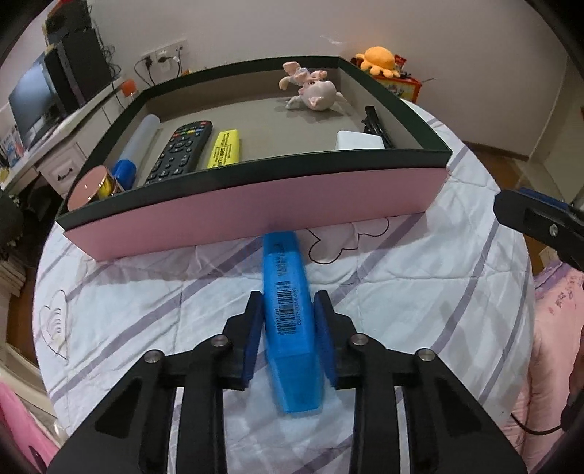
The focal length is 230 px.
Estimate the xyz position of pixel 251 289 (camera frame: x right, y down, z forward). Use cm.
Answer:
(-2.0, 2.9, 12.8)

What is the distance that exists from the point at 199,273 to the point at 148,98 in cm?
26.9

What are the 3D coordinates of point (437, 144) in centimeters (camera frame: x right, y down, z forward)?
(10.0, -6.3, 11.4)

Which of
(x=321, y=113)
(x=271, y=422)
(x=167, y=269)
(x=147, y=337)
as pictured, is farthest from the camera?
(x=321, y=113)

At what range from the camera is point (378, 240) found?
0.139 meters

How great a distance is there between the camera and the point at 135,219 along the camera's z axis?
0.113 meters

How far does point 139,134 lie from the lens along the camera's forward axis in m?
0.195

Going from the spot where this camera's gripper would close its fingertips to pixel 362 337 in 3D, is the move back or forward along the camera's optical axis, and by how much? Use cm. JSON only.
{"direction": "back", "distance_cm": 5.2}

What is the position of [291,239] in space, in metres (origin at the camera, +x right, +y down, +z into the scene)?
(0.003, 0.000, 0.135)

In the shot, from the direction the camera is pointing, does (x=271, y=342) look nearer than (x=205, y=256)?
Yes

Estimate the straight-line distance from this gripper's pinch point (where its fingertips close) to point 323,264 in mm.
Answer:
30

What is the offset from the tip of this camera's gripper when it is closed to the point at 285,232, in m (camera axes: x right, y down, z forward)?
(0.000, -0.040, 0.010)

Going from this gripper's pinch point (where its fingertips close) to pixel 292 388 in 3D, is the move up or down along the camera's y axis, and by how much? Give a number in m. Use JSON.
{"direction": "down", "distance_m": 0.034}

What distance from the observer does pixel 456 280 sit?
0.117m

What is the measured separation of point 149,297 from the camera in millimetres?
124

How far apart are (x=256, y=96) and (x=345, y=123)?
129 millimetres

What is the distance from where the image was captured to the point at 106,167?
0.388 feet

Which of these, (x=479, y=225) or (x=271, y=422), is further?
(x=479, y=225)

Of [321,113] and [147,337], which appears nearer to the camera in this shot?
[147,337]

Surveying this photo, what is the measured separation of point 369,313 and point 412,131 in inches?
5.29

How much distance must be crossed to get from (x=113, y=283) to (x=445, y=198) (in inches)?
10.76

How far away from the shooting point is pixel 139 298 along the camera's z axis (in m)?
0.124

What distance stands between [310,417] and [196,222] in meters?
0.125

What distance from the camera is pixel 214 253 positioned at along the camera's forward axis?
141 millimetres

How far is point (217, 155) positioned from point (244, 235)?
76 mm

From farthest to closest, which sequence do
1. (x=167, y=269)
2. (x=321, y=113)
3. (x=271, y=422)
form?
(x=321, y=113), (x=167, y=269), (x=271, y=422)

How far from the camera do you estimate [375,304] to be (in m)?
0.117
